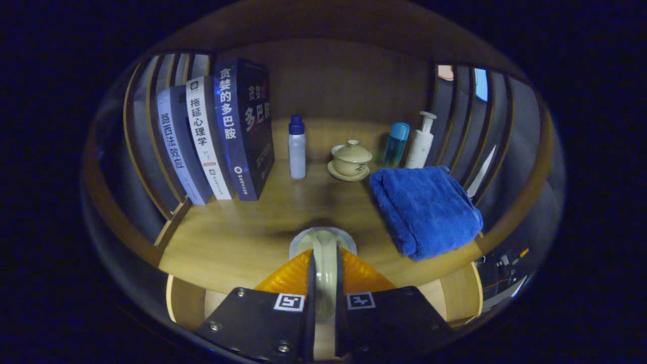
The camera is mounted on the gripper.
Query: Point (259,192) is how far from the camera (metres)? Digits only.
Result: 0.277
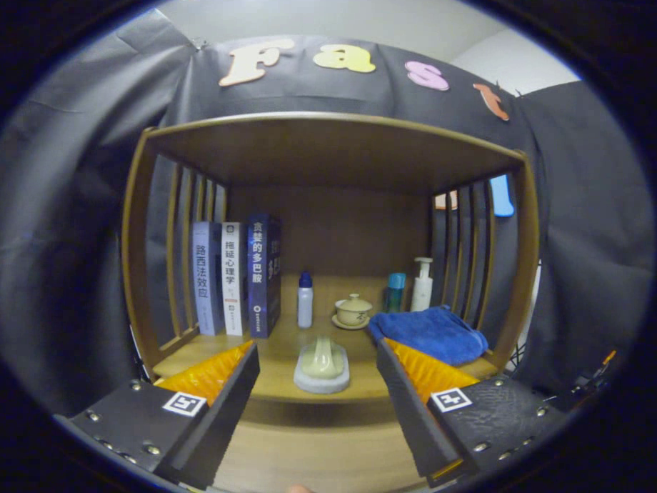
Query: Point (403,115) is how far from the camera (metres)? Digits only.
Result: 0.638
